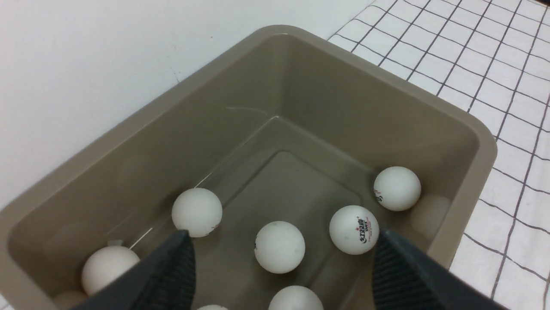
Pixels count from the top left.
Question: open gripper how much for the table tennis ball at x=279, y=246? Give it in cm.
Answer: 3.9

